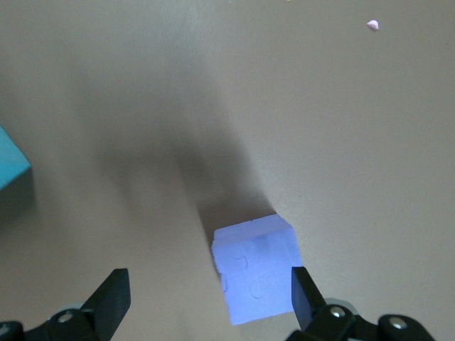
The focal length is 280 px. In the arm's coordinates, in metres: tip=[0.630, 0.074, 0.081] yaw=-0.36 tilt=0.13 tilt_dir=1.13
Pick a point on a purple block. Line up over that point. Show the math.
Purple block: pixel (254, 252)
Going straight down, the gripper lands at: (212, 257)
Gap right in the picture ≈ 0.029 m
Gap up in the picture ≈ 0.003 m
Picture right, in the arm's axes = (cos(yaw), sin(yaw)) = (cos(-0.36), sin(-0.36)) = (0.936, -0.352)
Picture up, in the arm's axes = (-sin(yaw), cos(yaw)) = (0.352, 0.936)
Move = gap right · picture right + gap up · picture up = 0.029 · (0.936, -0.352) + 0.003 · (0.352, 0.936) = (0.028, -0.007) m
Target = tip + move = (0.630, 0.074) + (0.028, -0.007) = (0.658, 0.067) m
Length of the move = √(0.028² + (-0.007)²) = 0.029 m
Lined up before moving (within 0.02 m)? 0.029 ≥ 0.02, so no
